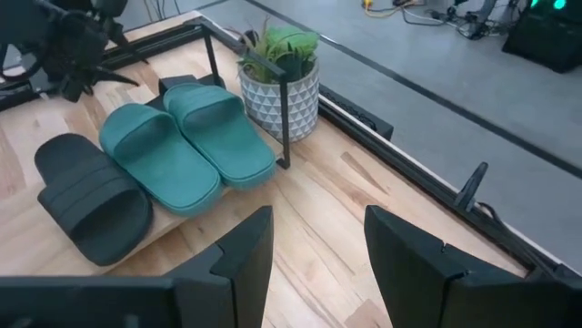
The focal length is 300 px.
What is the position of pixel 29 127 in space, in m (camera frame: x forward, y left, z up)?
(0.584, 0.524, 0.075)

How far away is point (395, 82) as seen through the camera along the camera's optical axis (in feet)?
6.919

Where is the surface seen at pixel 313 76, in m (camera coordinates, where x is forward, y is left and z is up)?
(0.460, -0.034, 0.138)

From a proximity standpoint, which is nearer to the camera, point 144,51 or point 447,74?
point 144,51

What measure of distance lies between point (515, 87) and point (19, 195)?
2571 mm

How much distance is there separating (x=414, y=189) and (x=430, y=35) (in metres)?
2.605

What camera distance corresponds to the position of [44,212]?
0.403 meters

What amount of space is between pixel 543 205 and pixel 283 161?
1544 mm

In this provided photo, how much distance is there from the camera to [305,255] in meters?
0.397

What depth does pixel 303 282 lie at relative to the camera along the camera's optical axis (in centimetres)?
37.4

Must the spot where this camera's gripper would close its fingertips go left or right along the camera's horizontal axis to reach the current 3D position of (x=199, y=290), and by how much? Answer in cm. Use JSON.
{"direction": "left", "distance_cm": 2.4}

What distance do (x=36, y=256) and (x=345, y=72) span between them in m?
2.142

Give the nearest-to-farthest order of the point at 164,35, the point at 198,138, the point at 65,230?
the point at 65,230 → the point at 198,138 → the point at 164,35

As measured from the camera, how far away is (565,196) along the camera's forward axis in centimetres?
143.4

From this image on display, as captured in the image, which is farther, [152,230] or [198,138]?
[198,138]

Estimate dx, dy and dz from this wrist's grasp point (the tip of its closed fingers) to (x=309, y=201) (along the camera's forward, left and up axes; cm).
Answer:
(34.4, -1.7, -3.8)

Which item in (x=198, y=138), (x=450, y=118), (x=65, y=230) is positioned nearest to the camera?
(x=65, y=230)

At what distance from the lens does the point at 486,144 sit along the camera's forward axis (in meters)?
1.679

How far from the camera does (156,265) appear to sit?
39.3 centimetres

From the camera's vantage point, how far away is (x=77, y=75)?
0.437 metres

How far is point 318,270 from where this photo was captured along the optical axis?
384mm

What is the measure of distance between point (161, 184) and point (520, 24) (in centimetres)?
281.7

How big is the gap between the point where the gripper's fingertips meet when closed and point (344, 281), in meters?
0.300

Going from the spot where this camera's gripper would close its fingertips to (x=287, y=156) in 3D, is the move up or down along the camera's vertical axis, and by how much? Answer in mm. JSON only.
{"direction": "up", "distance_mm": 33}

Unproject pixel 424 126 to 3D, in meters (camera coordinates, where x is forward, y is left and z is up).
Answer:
(1.794, -0.809, 0.236)

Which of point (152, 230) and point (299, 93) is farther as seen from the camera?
point (299, 93)

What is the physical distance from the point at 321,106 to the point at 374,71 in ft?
5.985
